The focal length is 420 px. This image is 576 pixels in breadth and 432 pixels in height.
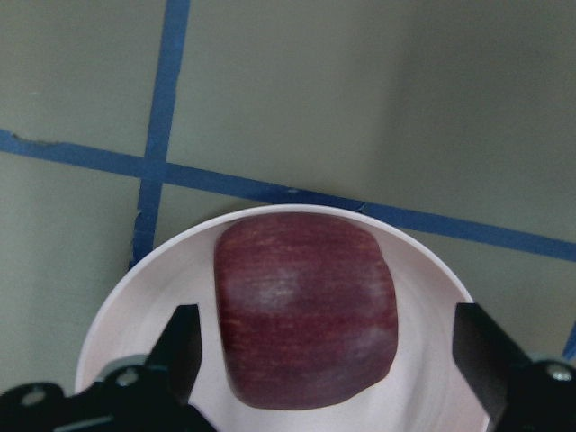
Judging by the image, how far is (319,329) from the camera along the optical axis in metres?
0.133

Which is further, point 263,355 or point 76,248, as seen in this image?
point 76,248

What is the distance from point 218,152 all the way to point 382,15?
0.315 feet

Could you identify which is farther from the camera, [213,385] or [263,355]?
[213,385]

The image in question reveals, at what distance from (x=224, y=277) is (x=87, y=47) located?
0.397ft

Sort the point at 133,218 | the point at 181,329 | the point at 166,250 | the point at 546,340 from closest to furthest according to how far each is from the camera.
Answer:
the point at 181,329 → the point at 166,250 → the point at 133,218 → the point at 546,340

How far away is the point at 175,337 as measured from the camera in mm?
121

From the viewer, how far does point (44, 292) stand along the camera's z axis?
0.205m

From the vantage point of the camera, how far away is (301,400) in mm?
142

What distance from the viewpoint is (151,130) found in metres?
0.191

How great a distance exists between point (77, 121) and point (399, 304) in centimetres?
17.5

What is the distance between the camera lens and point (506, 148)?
0.206 metres

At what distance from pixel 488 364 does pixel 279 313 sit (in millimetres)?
62

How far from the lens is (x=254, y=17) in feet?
0.603

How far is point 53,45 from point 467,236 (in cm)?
21.2

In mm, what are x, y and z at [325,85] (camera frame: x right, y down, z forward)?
(14, -59, 192)

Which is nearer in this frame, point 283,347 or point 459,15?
point 283,347

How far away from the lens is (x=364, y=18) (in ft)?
0.614

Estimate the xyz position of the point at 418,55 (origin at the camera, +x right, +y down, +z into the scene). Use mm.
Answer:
(56, -73, 192)

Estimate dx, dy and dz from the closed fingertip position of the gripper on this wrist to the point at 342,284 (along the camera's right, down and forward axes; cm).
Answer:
(0.4, -1.6, -2.2)

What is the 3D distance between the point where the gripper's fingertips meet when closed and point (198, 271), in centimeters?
6.9

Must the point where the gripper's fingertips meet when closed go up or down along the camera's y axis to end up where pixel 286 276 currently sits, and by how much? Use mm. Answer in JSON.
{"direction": "up", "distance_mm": 18}

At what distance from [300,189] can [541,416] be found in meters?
0.139

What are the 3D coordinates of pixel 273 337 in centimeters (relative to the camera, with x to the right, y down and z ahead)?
(-0.7, 3.8, 13.2)

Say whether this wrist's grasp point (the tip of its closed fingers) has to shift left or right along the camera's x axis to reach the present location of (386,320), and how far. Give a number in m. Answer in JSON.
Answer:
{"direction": "right", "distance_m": 0.019}

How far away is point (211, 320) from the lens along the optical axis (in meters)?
0.210

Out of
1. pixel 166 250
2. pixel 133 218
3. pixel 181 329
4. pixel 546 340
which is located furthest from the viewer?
pixel 546 340
